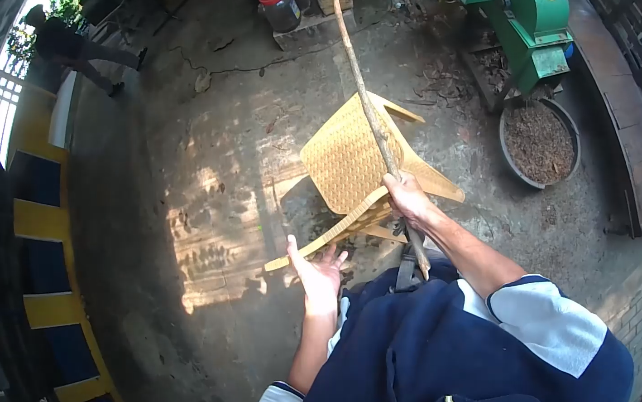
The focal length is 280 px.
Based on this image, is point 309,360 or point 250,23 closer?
point 309,360

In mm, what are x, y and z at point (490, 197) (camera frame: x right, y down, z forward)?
(963, -6, 1384)

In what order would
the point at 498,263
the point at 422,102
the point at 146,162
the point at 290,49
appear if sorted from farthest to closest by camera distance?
1. the point at 146,162
2. the point at 290,49
3. the point at 422,102
4. the point at 498,263

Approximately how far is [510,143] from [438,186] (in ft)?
2.143

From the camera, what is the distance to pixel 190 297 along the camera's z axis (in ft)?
6.162

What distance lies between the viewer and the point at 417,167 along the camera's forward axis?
0.859 m

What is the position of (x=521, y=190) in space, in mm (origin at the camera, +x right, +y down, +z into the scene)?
(1160, -44, 1310)

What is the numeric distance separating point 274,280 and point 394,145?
1.167 metres

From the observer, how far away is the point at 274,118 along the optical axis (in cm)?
180.2

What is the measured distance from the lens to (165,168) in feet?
6.771

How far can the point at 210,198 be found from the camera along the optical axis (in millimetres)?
1863

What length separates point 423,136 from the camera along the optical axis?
152.9 cm

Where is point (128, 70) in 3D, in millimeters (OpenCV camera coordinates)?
(-2248, -1398, 2343)

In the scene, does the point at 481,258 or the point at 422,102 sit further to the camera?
the point at 422,102

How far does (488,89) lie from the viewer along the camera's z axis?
1416 mm

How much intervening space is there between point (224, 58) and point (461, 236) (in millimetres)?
2279

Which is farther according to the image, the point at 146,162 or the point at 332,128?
the point at 146,162

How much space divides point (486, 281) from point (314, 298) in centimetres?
30.9

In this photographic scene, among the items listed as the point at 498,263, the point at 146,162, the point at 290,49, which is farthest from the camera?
the point at 146,162

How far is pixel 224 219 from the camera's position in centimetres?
180.3

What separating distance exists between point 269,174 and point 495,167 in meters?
1.407

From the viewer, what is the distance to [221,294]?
1.787 m

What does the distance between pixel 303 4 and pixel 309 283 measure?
193.3 centimetres
